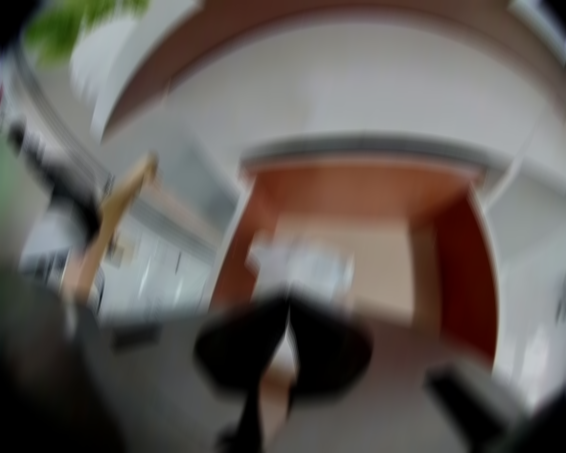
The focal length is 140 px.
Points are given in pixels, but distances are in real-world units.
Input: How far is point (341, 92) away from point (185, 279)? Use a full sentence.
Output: The actual distance between point (341, 92) and point (185, 279) is close to 115cm.
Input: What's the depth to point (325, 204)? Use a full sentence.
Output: In camera coordinates, point (325, 204) has a depth of 20cm.
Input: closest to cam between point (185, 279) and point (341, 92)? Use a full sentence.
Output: Of point (185, 279) and point (341, 92), the camera is closer to point (341, 92).
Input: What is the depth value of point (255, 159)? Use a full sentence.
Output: Measured from the camera, point (255, 159) is 16cm away.
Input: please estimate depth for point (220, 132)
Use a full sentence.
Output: From where the picture was taken, point (220, 132) is about 11cm away.
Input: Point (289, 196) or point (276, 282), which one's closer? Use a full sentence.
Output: Weighing point (276, 282) against point (289, 196) for camera distance, the nearer is point (276, 282).
